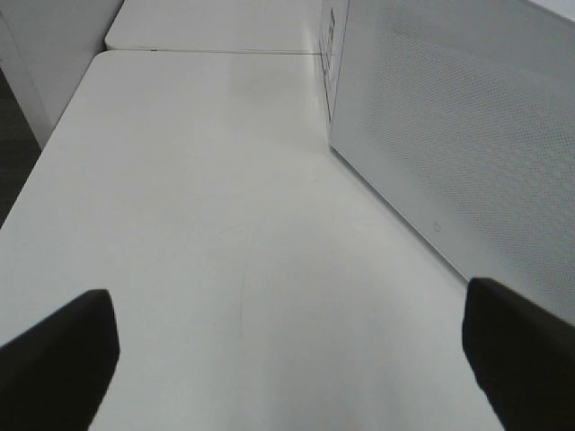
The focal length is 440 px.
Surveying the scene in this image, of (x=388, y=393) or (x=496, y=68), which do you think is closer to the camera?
(x=496, y=68)

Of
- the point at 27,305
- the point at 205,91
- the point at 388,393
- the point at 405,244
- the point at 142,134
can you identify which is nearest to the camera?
the point at 388,393

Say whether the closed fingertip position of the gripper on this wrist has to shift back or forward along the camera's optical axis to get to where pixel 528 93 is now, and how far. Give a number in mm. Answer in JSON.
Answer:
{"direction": "forward", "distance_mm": 166}

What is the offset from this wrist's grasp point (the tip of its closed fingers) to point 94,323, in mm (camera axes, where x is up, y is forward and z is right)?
(1, -13, -46)

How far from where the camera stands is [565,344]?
84mm

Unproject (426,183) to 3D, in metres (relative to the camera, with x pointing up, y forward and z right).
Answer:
(0.011, 0.405, 0.128)

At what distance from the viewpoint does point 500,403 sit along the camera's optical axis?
4.11 inches

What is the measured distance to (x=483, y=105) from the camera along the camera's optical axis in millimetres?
320

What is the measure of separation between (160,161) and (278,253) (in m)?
0.19

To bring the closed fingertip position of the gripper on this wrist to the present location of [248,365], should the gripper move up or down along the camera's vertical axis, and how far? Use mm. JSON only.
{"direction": "down", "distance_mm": 101}

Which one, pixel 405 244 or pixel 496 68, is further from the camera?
pixel 405 244

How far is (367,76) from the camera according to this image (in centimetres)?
42.7

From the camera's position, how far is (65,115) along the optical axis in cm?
56.1

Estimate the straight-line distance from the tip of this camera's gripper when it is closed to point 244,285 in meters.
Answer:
0.28

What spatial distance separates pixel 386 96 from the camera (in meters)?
0.41

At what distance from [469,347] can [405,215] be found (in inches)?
13.50

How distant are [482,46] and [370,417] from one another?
27.2cm

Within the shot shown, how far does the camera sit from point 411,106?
386 millimetres

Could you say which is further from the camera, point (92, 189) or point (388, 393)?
point (92, 189)

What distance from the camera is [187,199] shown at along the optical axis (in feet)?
1.53

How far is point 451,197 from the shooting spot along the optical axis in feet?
1.26

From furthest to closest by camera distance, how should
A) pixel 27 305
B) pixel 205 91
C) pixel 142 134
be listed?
pixel 205 91 > pixel 142 134 > pixel 27 305

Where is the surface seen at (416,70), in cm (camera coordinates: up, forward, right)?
(10.3, 36.7, 10.7)

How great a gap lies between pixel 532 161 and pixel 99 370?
29.2 centimetres

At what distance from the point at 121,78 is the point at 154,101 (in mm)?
78

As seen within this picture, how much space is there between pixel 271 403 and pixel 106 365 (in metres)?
0.24

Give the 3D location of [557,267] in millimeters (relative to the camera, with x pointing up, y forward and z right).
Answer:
(-49, 311, 189)
